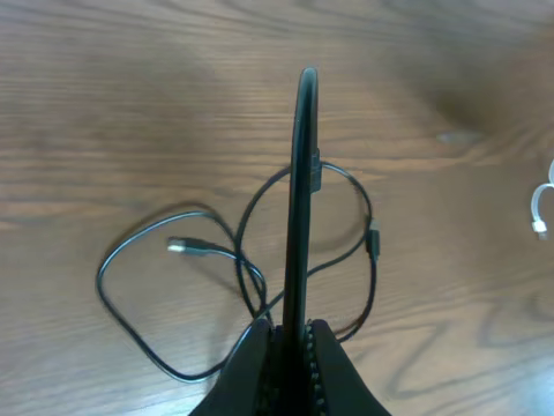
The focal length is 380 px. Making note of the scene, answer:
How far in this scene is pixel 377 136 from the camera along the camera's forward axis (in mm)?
460

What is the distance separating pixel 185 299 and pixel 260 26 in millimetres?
321

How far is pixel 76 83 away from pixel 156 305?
0.22m

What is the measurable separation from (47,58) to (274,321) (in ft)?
1.07

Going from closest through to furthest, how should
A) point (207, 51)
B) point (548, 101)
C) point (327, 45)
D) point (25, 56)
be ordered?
point (25, 56) → point (207, 51) → point (327, 45) → point (548, 101)

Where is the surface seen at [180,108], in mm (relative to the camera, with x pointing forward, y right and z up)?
(386, -98, 102)

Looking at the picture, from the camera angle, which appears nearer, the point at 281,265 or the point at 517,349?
the point at 281,265

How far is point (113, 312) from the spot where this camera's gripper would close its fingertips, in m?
0.27

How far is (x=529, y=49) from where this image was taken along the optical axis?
616mm

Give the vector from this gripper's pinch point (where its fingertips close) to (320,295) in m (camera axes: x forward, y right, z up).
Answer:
(0.288, 0.042, -0.055)

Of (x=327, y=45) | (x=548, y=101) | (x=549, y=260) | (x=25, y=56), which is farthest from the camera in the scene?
(x=548, y=101)

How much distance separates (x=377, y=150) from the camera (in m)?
0.45

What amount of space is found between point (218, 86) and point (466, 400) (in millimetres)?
441

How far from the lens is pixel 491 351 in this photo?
43.3 cm

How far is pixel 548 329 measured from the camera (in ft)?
1.54

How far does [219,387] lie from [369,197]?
39.1 cm

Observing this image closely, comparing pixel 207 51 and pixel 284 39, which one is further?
pixel 284 39

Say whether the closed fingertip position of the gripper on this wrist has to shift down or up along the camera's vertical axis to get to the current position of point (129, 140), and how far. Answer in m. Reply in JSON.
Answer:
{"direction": "up", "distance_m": 0.098}

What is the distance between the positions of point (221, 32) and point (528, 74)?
508 millimetres

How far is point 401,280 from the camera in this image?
1.372 feet

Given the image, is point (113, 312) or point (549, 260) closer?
point (113, 312)

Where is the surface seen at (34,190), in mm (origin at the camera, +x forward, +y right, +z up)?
(325, -206, 15)

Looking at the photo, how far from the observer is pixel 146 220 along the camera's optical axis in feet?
1.14

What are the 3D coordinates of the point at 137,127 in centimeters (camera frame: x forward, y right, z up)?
(36.7, -13.4, 7.7)

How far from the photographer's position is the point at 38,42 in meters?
0.36

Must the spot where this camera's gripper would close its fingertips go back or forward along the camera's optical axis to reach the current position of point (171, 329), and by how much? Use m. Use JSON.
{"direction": "forward", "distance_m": 0.236}

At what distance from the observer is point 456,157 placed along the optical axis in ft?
1.62
